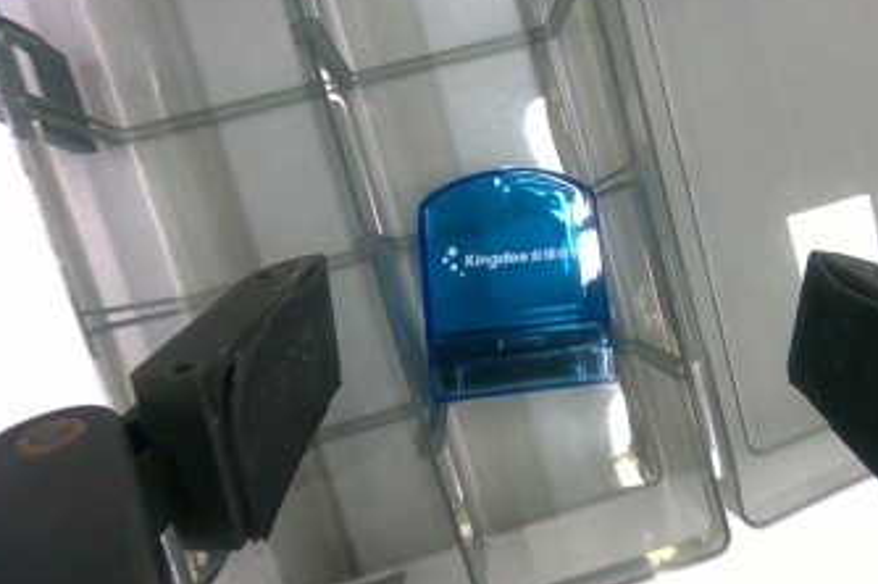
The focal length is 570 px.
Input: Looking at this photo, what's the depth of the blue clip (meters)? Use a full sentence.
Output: The range from the camera to the blue clip is 0.149 m.
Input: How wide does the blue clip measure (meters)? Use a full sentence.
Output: The breadth of the blue clip is about 0.047 m.
